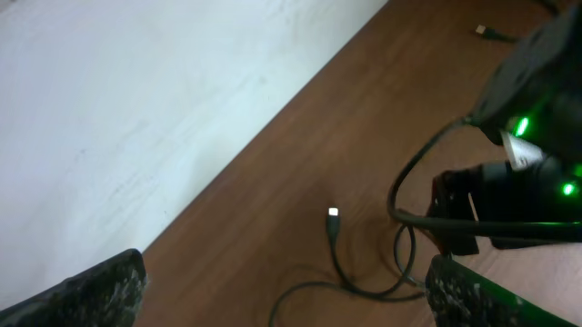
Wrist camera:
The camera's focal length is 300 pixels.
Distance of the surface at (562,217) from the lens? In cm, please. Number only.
18.7
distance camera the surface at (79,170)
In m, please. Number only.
0.338
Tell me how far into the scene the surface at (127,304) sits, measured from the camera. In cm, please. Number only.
8.5
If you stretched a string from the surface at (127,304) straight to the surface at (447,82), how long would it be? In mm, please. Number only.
579
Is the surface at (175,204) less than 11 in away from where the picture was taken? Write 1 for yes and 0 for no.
0
